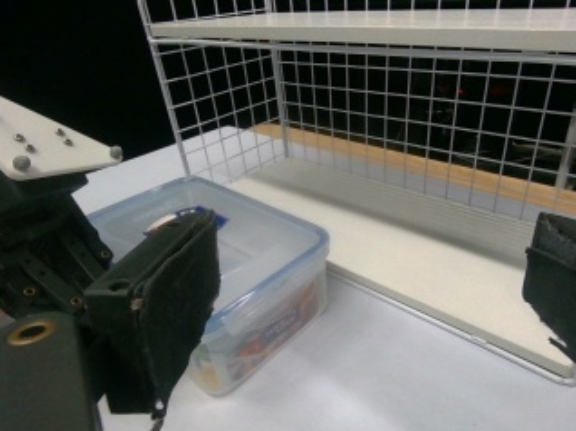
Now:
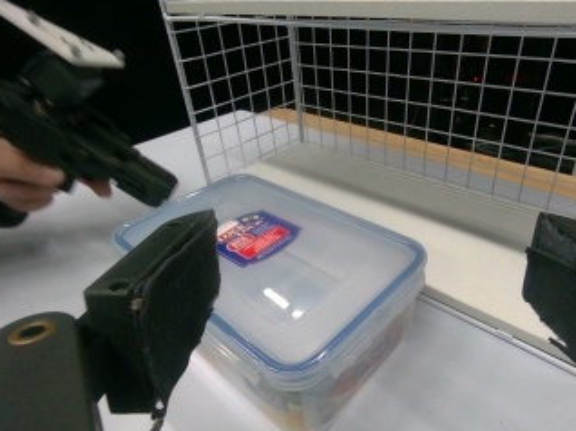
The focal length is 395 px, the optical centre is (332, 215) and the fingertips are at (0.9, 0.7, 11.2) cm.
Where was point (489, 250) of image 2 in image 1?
[464, 259]
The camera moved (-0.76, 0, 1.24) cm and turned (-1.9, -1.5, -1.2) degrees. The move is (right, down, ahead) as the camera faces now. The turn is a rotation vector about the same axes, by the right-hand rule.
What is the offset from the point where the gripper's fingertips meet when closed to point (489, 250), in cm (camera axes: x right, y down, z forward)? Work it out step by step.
Match in image 1: (464, 259)
Lens distortion: small
Corrected for the turn = (464, 259) rotated by (1.9, 1.5, 1.2) degrees = (474, 249)
Shift in x = 474 - 489 = -15 px
Pixels from centre = 474 - 332 = 142 px
Depth = (focal length * move right - pixels from centre * move ahead) / shift = (395 * (-0.76) - 142 * 1.24) / (-15) = (-300.2 - 176.08) / (-15) = -476.28 / (-15) = 31.8 cm
Right of the camera = (x - centre x) * depth / focal length = (489 - 332) * 31.8 / 395 = 12.6 cm
Down from the camera = (y - centre y) * depth / focal length = (250 - 215) * 31.8 / 395 = 2.8 cm
Offset = (right, down, depth) - fingertips = (12.6, 2.8, 31.8) - (0.9, 0.7, 11.2) = (11.7, 2.1, 20.6) cm
Between the fingers? no
